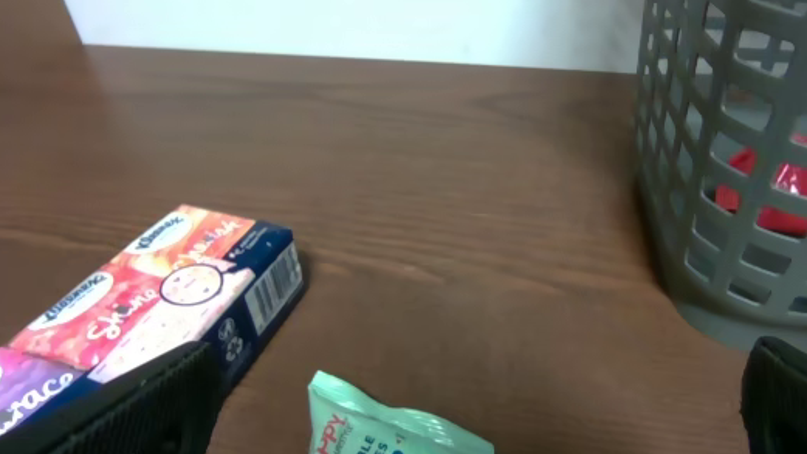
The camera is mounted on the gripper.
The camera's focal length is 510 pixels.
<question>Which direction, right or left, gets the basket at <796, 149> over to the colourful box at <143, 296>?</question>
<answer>Left</answer>
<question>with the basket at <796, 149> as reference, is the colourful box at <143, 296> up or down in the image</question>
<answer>Down</answer>
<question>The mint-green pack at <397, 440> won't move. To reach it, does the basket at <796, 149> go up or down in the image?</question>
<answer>Down</answer>
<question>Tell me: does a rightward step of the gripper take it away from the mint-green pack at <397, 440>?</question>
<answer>Yes</answer>
